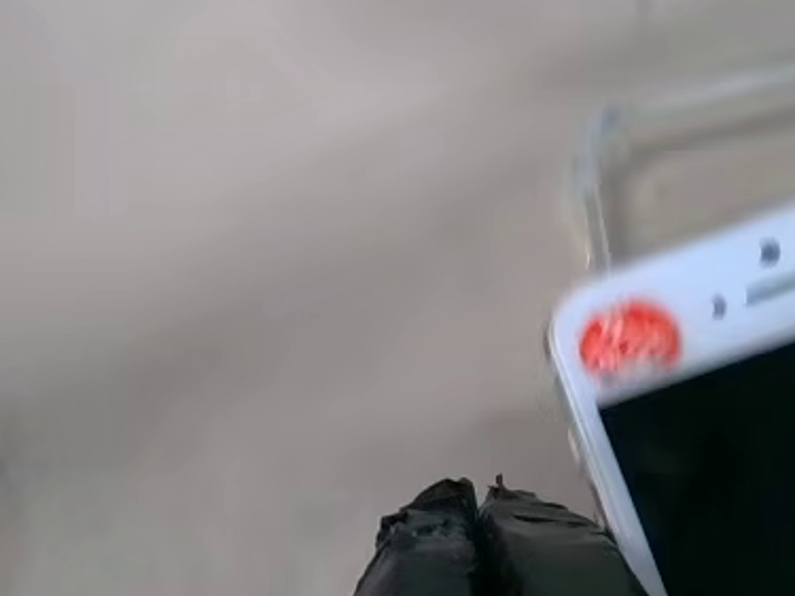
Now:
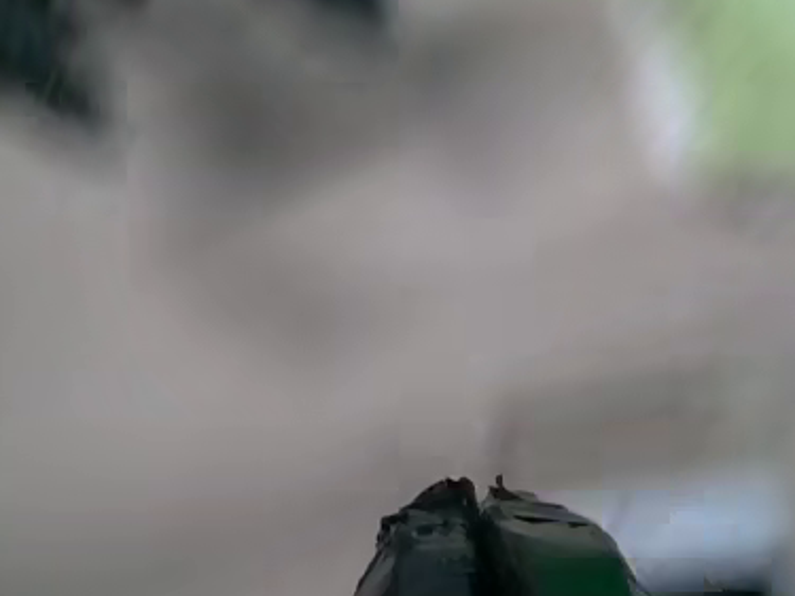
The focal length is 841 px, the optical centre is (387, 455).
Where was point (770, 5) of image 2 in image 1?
out of view
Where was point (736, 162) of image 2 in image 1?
out of view
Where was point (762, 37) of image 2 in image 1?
out of view
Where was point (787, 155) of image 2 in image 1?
out of view
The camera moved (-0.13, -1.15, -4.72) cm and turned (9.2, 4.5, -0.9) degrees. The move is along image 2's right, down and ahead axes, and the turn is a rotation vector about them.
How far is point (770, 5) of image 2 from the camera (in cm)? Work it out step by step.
Same point in image 1: out of view, so can't triangulate
Depth ~ 17.9 cm
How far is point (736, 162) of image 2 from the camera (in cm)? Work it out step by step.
Same point in image 1: out of view, so can't triangulate
Depth ~ 19.3 cm
